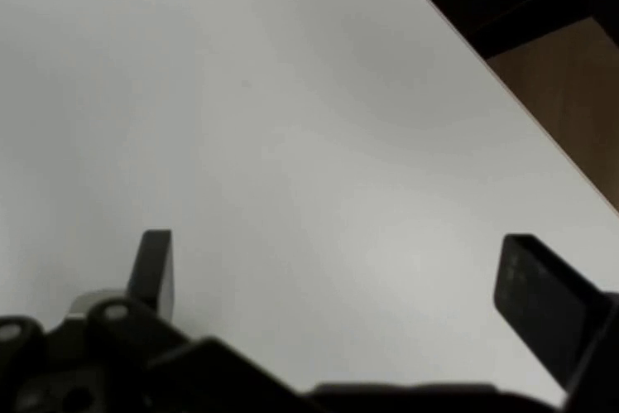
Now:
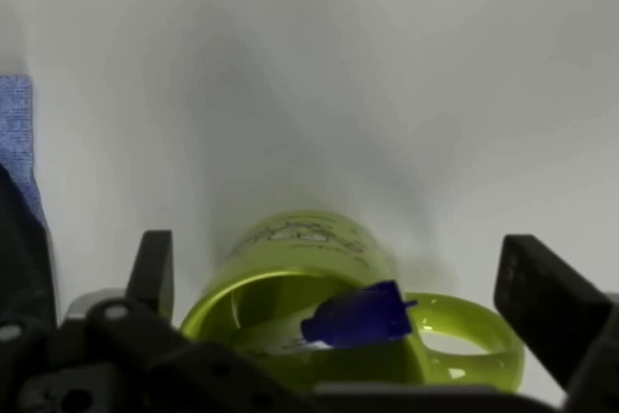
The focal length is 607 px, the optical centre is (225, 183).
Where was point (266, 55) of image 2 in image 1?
[71, 266]
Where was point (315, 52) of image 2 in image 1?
[104, 255]
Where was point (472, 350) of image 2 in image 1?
out of view
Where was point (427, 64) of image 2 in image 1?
[180, 246]
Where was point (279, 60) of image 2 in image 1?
[80, 267]
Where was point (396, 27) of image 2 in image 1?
[153, 227]
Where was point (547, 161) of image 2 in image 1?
[275, 290]
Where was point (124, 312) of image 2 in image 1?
on the gripper
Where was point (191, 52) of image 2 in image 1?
[17, 276]
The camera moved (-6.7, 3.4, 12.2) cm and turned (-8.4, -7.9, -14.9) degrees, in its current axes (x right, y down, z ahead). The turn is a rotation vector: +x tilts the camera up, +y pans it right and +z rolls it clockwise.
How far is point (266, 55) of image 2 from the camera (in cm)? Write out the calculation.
Same point in image 1: (71, 266)
Lens distortion: small
With the camera's turn undone = (71, 266) rotated by (8.4, 7.9, 14.9) degrees = (153, 146)
Disparity in x = 153 - 266 = -113 px
Pixels from centre = 153 - 225 = -72 px
Depth = (focal length · move right - pixels from centre · move ahead) / disparity = (607 · (-6.7) - (-72) · 12.2) / (-113) = (-4066.9 - (-878.4)) / (-113) = -3188.5 / (-113) = 28.2 cm
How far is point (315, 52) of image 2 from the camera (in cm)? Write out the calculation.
Same point in image 1: (104, 255)
Lens distortion: small
With the camera's turn undone = (104, 255) rotated by (8.4, 7.9, 14.9) degrees = (186, 144)
Disparity in x = 186 - 315 = -129 px
Pixels from centre = 186 - 225 = -39 px
Depth = (focal length · move right - pixels from centre · move ahead) / disparity = (607 · (-6.7) - (-39) · 12.2) / (-129) = (-4066.9 - (-475.8)) / (-129) = -3591.1 / (-129) = 27.8 cm
